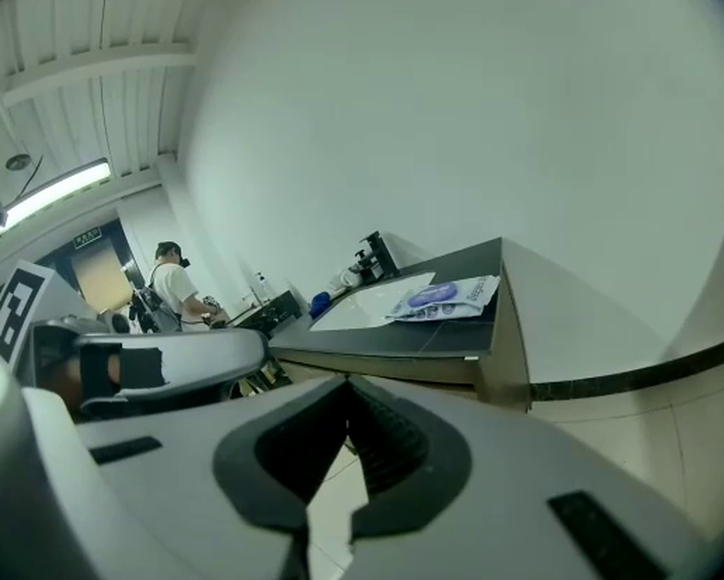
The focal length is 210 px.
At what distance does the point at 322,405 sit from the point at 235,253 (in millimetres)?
1955

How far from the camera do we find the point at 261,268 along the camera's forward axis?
1500 millimetres

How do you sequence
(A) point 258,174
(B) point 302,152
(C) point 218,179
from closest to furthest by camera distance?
1. (B) point 302,152
2. (A) point 258,174
3. (C) point 218,179

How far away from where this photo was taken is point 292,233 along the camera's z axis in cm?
108.0

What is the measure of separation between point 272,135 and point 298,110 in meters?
0.212

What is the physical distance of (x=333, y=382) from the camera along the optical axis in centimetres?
9.7

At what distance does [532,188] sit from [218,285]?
234.8cm

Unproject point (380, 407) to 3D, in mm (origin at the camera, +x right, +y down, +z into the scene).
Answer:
(8, 48, 81)

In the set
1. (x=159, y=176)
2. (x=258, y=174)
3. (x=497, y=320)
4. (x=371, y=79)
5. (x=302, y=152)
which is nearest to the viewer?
(x=497, y=320)

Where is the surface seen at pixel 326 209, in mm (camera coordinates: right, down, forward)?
(-154, -348, 873)

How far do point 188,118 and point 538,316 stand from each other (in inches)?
103.00

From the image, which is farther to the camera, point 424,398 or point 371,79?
point 371,79

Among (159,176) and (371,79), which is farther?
(159,176)

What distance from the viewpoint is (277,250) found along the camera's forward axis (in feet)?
4.084

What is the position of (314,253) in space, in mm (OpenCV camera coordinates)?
(-239, -186, 1052)

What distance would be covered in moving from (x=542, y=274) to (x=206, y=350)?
0.763m

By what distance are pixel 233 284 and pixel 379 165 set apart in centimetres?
191.7

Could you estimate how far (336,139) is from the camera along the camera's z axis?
675mm

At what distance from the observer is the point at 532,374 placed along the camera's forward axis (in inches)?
26.76

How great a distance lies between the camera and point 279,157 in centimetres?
86.5

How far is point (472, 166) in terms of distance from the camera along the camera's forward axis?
19.82 inches

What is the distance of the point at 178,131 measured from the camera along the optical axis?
4.357 ft

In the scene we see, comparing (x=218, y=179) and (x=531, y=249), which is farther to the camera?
(x=218, y=179)
